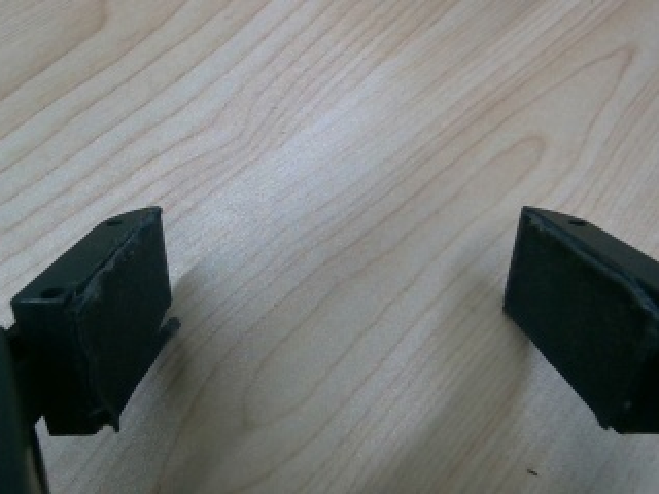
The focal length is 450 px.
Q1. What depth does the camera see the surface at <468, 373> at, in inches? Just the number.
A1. 3.8

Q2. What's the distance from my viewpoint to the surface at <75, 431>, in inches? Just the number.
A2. 2.5

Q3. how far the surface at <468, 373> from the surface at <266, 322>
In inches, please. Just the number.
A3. 1.8

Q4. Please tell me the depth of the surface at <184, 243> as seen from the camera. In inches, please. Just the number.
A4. 4.2

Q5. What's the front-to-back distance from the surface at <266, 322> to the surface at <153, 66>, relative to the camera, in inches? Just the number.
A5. 1.2

